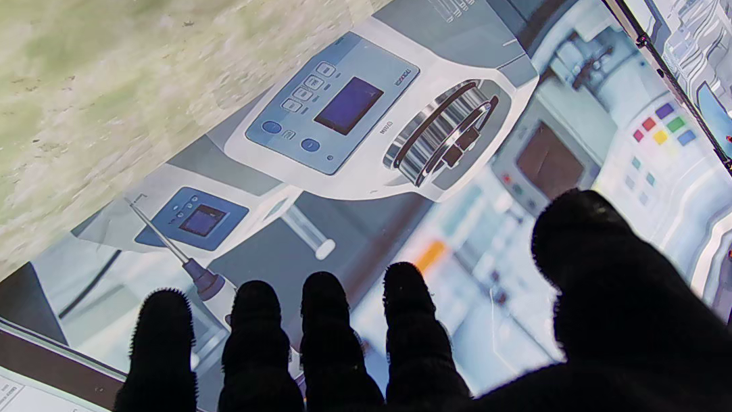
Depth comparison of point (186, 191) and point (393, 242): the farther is point (393, 242).
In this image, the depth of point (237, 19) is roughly 29.8 cm.
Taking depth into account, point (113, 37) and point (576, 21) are 118.4 cm apart.
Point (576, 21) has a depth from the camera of 104.8 cm.
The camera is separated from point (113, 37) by 19.9 cm.
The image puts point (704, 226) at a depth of 109.2 cm.
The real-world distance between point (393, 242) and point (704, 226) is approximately 100.9 cm.
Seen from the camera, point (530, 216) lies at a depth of 80.7 cm.
